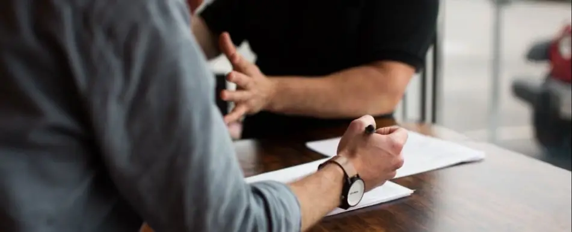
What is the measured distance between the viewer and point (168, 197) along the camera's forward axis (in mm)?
562

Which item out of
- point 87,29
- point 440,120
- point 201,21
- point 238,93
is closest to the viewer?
point 87,29

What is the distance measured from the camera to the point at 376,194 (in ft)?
2.95

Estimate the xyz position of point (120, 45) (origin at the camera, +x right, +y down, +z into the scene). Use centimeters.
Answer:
(-14, -6, 52)

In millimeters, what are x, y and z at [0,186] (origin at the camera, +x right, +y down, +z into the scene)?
(-250, 62, 552)

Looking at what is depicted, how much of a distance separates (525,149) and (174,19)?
221 cm

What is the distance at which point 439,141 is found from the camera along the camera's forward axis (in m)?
1.17

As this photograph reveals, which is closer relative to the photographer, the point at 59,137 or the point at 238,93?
the point at 59,137

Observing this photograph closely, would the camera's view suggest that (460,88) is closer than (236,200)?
No

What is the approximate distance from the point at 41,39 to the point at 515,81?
8.83ft

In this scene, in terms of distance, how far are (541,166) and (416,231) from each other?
0.37m

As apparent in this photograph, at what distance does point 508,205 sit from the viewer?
881 millimetres

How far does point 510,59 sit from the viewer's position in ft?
9.79

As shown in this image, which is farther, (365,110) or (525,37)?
(525,37)

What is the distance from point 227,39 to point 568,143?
161 cm

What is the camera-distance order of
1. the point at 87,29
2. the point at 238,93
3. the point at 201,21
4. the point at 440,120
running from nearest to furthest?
1. the point at 87,29
2. the point at 238,93
3. the point at 201,21
4. the point at 440,120

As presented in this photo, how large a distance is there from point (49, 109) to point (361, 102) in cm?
82

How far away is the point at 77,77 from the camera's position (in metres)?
0.52

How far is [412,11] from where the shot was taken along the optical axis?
1302 mm

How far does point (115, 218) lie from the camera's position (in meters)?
0.60

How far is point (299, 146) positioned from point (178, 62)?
0.65 meters

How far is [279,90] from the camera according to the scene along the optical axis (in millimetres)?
1226

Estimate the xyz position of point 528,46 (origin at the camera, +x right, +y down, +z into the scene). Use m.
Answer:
(1.09, -0.31, 2.84)
